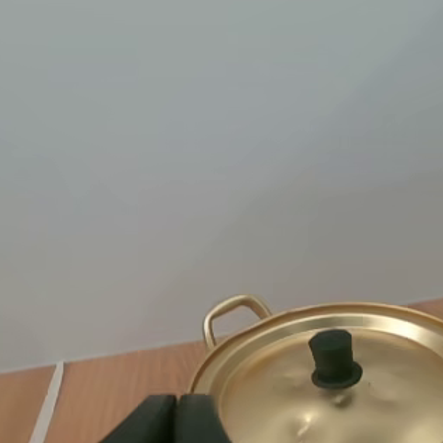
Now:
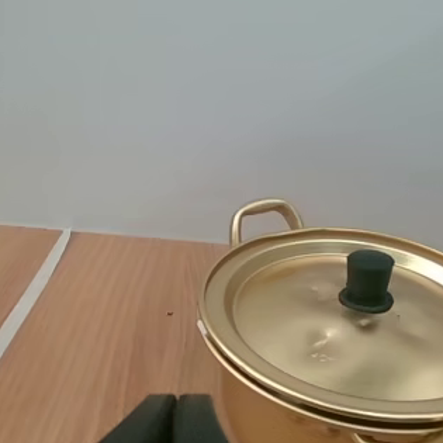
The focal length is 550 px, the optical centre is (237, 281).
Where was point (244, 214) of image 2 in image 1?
[212, 318]
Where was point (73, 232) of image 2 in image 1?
[66, 364]
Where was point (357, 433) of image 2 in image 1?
out of view
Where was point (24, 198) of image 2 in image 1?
[14, 345]
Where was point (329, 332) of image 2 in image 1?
[309, 417]
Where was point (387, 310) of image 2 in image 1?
[358, 380]
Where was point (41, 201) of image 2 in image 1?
[30, 343]
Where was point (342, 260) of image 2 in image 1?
[312, 338]
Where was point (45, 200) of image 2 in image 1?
[33, 341]
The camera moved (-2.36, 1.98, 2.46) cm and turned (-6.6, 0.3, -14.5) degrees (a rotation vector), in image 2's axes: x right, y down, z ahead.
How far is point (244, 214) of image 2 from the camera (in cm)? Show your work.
Match in image 1: (212, 318)
Lens distortion: small
Corrected for the turn = (212, 318) rotated by (6.6, -0.3, 14.5) degrees = (209, 247)
Parallax in x = 209 - 244 = -35 px
Pixels from centre = 209 - 237 = -28 px
Depth = (focal length * move right - pixels from centre * move ahead) / parallax = (550 * (-2.36) - (-28) * 2.46) / (-35) = (-1298 - (-68.88)) / (-35) = -1229.12 / (-35) = 35.1 cm
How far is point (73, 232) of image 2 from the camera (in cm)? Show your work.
Match in image 1: (66, 364)
Lens distortion: small
Corrected for the turn = (66, 364) rotated by (6.6, -0.3, 14.5) degrees = (57, 255)
Parallax in y = 255 - 232 = 23 px
Pixels from centre = 255 - 281 = -26 px
Depth = (focal length * move down - pixels from centre * move ahead) / parallax = (550 * 1.98 - (-26) * 2.46) / 23 = (1089 - (-63.96)) / 23 = 1152.96 / 23 = 50.1 cm
